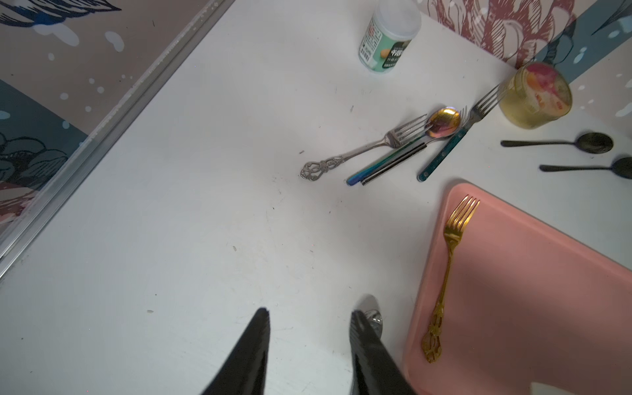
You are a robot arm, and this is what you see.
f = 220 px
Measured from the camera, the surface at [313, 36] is 35.9 centimeters away.
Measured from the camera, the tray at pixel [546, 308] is 30.8 centimeters away.
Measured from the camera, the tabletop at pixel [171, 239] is 25.6 centimeters away.
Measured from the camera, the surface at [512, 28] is 38.4 centimeters away.
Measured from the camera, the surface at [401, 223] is 30.6 centimeters away.
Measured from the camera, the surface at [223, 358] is 23.6 centimeters away.
